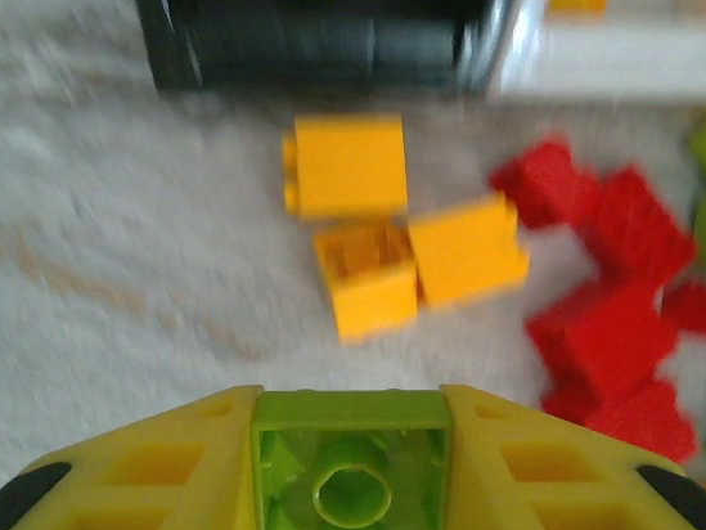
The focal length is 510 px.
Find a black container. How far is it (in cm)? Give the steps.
Position in the image: (256, 32)
Edge pixels: (138, 3), (511, 3)
Size in pixels = 511 − 138 = 373 px
True size ≈ 11.9 cm
Depth = focal length × true size ÷ size in pixels = 510 × 11.9 ÷ 373 = 16.3 cm
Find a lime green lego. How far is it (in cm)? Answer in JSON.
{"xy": [356, 462], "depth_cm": 8.0}
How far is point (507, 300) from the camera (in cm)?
21.3
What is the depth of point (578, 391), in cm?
19.7
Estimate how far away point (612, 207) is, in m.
0.202
